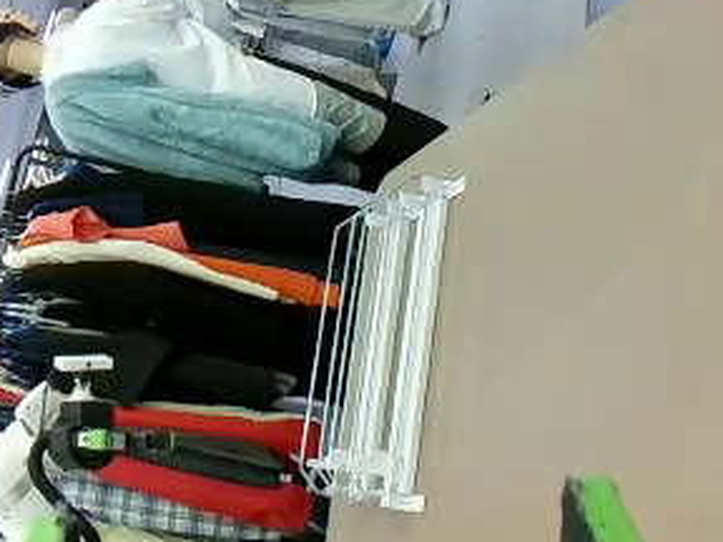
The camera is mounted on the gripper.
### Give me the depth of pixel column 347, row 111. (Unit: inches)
84.6

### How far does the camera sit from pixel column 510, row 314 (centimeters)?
88.6

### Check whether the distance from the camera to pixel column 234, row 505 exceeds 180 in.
Nope

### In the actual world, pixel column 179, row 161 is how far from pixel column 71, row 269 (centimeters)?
39.6

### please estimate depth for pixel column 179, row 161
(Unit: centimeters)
206.1

